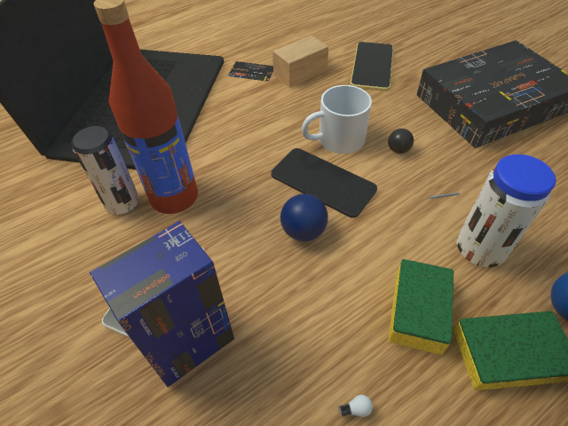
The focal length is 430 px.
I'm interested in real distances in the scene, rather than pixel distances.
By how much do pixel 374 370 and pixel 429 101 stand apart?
20.12 inches

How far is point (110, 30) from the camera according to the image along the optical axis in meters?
0.45

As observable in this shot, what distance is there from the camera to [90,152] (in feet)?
1.80

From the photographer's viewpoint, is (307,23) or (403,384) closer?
(403,384)

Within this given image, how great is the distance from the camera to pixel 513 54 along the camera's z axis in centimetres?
79.8

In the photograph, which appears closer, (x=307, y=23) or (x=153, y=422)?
(x=153, y=422)

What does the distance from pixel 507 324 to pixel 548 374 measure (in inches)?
2.45

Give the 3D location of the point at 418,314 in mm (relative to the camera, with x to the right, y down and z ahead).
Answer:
(156, 118, 500)

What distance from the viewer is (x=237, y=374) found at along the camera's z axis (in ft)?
1.64

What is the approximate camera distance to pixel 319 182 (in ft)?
2.21

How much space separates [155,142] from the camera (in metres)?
0.54

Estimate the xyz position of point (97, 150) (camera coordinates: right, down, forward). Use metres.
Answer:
(-0.239, -0.080, 0.550)

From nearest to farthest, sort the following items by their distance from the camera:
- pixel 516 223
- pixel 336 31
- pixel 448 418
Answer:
pixel 448 418, pixel 516 223, pixel 336 31

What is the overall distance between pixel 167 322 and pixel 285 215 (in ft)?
0.76

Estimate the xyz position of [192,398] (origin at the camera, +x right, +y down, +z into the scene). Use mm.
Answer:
(-103, 209, 483)

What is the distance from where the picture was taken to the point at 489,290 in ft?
1.84

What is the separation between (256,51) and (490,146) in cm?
51.3

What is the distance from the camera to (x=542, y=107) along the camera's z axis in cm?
72.6

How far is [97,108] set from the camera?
79.5 cm

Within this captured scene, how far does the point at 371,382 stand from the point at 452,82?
0.53 meters

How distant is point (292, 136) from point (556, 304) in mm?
463

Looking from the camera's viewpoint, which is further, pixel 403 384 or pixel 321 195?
pixel 321 195

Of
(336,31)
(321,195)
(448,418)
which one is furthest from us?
(336,31)
